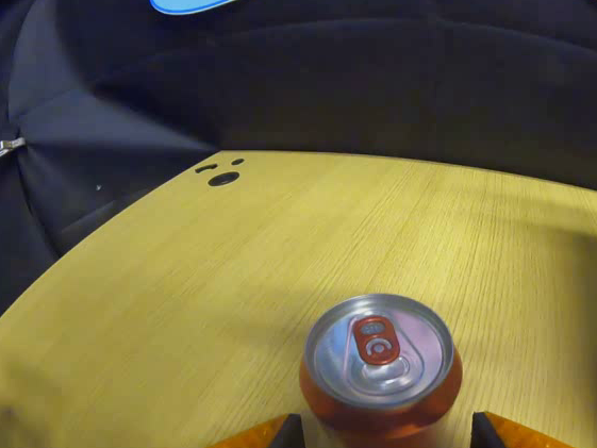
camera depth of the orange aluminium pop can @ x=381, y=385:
92 mm
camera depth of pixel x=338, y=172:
515 mm
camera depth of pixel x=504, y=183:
417 mm
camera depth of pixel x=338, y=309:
122 mm
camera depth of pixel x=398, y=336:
106 mm
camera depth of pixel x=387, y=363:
98 mm
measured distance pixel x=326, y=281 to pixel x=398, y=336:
199 mm
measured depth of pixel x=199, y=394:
219 mm
